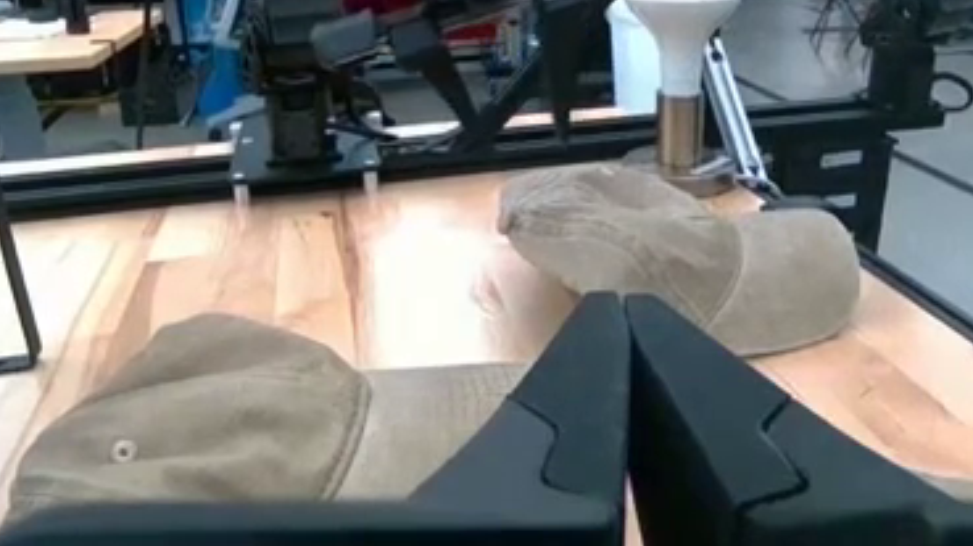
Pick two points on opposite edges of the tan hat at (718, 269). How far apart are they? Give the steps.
Real size ≈ 21.4 cm
Edges: (499, 220), (856, 300)
Size in pixels = √((856 - 499)² + (300 - 220)²) = 366 px
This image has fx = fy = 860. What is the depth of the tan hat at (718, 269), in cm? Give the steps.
Depth = focal length · real size / size in pixels = 860 · 21.4 / 366 = 50.3 cm
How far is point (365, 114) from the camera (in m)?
0.783
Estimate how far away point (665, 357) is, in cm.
8.6
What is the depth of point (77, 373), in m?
0.470
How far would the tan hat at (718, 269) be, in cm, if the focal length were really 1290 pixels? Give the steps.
Depth = focal length · real size / size in pixels = 1290 · 21.4 / 366 = 75.4 cm
